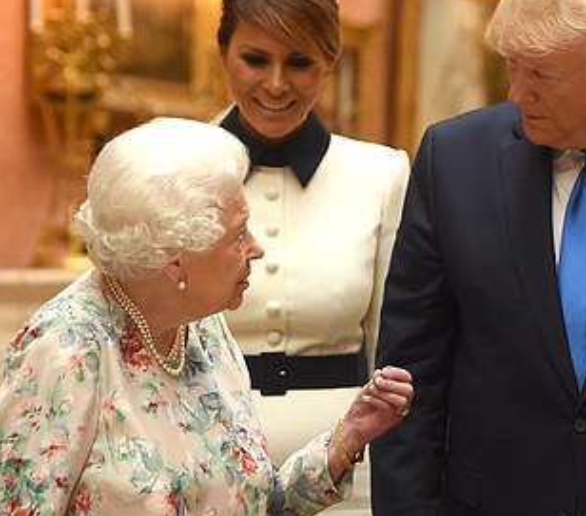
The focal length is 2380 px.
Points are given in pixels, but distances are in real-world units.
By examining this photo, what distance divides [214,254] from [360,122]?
7.30 m

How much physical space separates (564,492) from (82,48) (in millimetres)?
4526

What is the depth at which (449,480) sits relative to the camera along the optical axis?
4.02 meters

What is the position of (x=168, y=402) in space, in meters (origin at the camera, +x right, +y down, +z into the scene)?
(-0.18, 0.21, 3.53)

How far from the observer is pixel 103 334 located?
349cm

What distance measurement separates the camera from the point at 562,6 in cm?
376

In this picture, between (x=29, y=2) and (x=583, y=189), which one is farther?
(x=29, y=2)

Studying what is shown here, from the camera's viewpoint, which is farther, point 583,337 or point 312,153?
point 312,153

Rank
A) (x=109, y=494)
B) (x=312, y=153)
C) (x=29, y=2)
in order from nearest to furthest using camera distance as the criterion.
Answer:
(x=109, y=494)
(x=312, y=153)
(x=29, y=2)

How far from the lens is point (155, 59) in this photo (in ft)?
29.1

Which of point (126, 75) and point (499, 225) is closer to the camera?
point (499, 225)

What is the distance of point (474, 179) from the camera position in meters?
3.99

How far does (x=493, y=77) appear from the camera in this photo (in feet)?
39.6

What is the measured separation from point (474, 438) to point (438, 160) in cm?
48

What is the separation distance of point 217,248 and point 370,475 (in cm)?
94

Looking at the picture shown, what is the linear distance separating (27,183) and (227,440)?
15.8 feet

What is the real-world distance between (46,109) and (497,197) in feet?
14.7

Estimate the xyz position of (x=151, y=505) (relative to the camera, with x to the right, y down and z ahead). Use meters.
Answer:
(-0.20, 0.36, 3.43)

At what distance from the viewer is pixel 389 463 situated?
13.1 feet

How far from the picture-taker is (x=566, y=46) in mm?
3742

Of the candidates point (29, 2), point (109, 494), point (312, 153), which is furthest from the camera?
point (29, 2)

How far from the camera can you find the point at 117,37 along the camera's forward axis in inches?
325

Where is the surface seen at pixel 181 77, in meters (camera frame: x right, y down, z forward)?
(-0.42, -0.68, 9.06)
